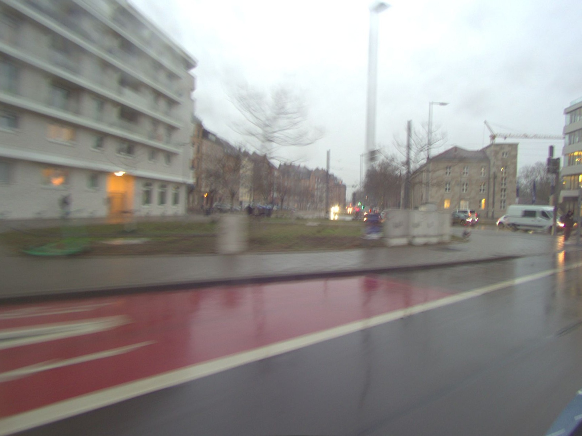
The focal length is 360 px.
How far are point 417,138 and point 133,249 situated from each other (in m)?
14.4

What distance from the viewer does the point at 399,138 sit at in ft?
61.1

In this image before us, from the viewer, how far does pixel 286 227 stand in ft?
78.7

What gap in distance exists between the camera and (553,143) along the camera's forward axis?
94.7 feet

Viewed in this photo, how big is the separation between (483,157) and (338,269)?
80327 mm

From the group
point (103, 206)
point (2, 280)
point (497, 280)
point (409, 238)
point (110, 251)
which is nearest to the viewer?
point (2, 280)

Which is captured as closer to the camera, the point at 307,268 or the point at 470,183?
the point at 307,268

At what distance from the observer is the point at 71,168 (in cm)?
2755

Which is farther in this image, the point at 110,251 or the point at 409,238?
the point at 409,238

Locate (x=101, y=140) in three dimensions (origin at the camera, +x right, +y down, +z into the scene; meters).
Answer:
(-15.52, -6.11, 29.99)

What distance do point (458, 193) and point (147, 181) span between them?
6589 cm

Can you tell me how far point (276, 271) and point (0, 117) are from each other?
22.8 metres

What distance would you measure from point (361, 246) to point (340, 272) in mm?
4355

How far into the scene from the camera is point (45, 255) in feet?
30.3

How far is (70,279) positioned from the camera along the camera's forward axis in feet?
23.0

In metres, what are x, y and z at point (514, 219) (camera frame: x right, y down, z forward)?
(21.99, 0.15, 34.92)

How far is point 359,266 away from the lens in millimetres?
9304

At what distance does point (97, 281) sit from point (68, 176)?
2463 cm

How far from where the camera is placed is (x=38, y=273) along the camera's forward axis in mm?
7408

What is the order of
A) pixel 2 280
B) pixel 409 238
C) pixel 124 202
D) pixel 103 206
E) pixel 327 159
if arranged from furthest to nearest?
pixel 327 159 > pixel 124 202 > pixel 103 206 > pixel 409 238 > pixel 2 280

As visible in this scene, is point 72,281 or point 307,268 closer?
point 72,281

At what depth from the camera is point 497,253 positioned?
12742mm

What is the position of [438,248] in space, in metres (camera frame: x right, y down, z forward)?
(5.54, 1.11, 13.43)
